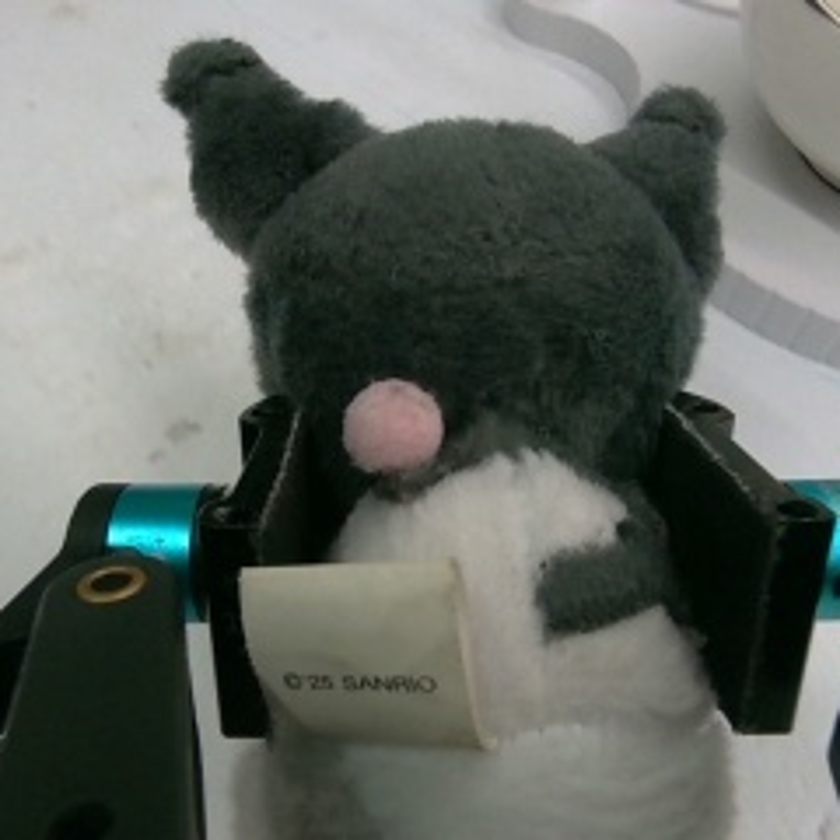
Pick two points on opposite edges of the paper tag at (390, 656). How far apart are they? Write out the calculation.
Physical span ~ 1.7 cm
Edges: (254, 660), (468, 654)
Span in the image = sqrt((468 - 254)**2 + (660 - 654)**2) = 214 px
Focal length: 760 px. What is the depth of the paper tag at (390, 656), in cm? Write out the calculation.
Distance from the camera = focal length * physical span / span in the image = 760 * 1.7 / 214 = 6.0 cm
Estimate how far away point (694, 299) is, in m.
0.084
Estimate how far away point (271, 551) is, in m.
0.072
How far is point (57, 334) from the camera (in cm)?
21.8
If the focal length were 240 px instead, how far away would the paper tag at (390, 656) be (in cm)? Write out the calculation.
Distance from the camera = focal length * physical span / span in the image = 240 * 1.7 / 214 = 1.9 cm
